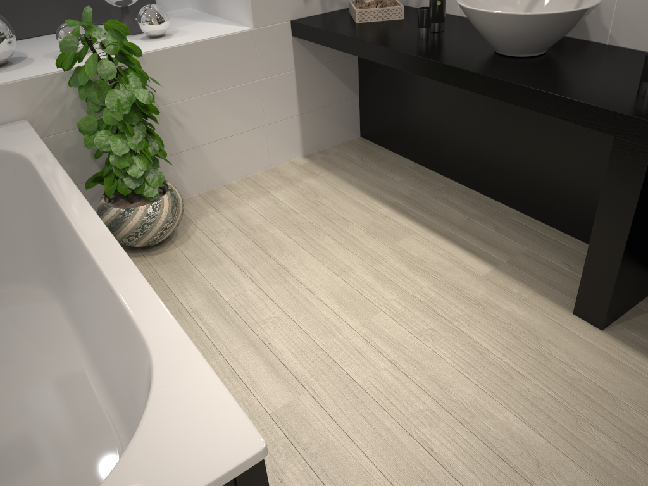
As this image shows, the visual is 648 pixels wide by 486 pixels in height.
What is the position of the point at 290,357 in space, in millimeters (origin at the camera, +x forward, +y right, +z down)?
(2126, -126, 505)

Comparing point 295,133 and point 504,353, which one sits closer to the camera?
point 504,353

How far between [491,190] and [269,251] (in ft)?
4.04

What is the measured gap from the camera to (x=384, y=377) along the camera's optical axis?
202 centimetres

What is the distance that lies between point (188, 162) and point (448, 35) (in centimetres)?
154

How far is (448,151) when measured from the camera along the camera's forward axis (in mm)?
3166

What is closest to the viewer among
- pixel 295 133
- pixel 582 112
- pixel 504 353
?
pixel 582 112

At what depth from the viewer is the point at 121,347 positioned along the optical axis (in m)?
1.56

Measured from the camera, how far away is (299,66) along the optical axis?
3.31 metres

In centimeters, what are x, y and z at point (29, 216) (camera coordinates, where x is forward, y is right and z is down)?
(237, -125, -4)

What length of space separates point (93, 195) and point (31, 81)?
637 mm

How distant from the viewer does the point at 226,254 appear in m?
2.73

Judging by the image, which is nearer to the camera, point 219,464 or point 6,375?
point 219,464

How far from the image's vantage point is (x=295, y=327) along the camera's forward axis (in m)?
2.27

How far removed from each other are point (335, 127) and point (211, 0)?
1.07 meters

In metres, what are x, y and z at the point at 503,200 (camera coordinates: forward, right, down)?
(2.96, 0.95, -0.12)

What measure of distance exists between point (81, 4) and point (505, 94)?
2503 mm

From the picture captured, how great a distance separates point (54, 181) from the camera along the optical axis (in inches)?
78.5

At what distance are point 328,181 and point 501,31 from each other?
139cm

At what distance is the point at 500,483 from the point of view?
1648 millimetres

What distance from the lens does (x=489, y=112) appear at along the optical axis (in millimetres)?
2826

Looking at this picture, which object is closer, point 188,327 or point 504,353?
point 504,353

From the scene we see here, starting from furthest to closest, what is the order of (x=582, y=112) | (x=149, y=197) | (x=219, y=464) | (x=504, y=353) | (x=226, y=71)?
(x=226, y=71)
(x=149, y=197)
(x=504, y=353)
(x=582, y=112)
(x=219, y=464)
